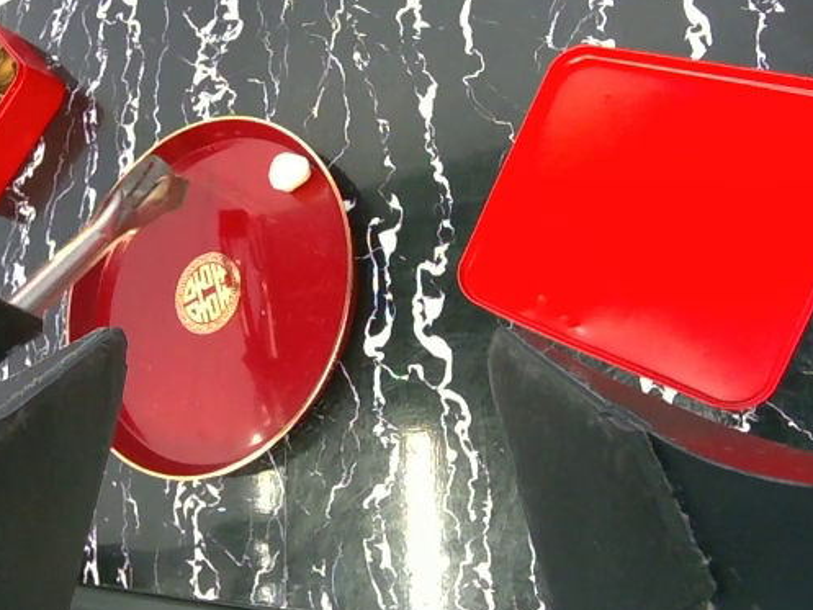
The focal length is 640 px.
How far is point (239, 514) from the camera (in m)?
0.483
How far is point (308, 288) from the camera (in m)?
0.492
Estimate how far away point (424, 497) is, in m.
0.413
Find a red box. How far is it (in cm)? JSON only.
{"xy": [13, 90], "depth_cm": 69.5}
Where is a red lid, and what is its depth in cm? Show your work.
Pixel: (653, 233)
Opposite edges: (607, 359), (728, 67)
Apparent span = sqrt((728 - 607)**2 + (359 - 67)**2) = 316 px
Real span ~ 18.7 cm
Depth = focal length * real span / apparent span = 640 * 18.7 / 316 = 37.9 cm
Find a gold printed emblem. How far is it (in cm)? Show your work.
Pixel: (210, 282)
Opposite edges: (207, 254), (207, 332)
Apparent span = 332 - 254 = 78 px
Real span ~ 6.8 cm
Depth = focal length * real span / apparent span = 640 * 6.8 / 78 = 55.8 cm
